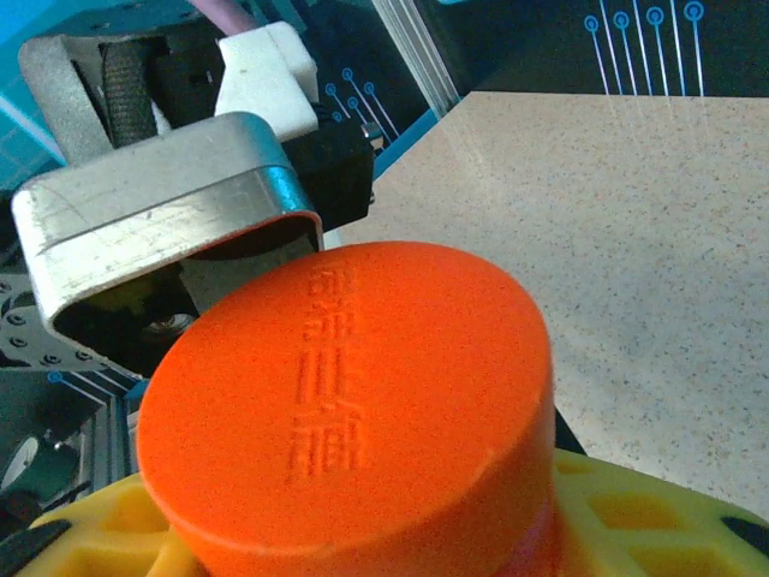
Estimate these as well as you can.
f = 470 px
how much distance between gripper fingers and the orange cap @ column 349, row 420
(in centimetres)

4.5

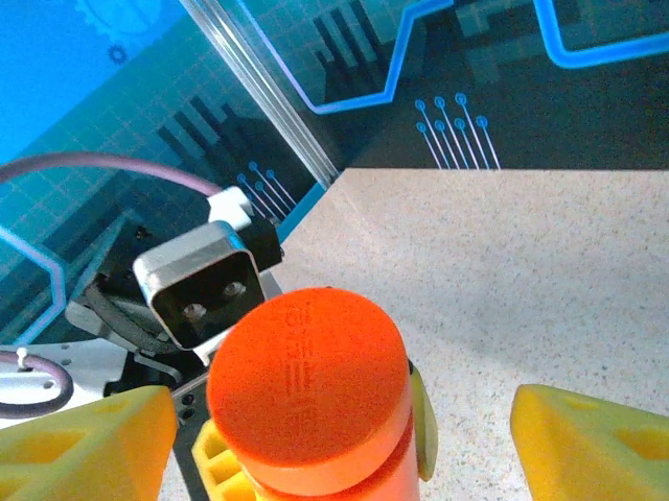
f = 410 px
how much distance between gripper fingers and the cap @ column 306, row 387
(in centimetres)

0.9

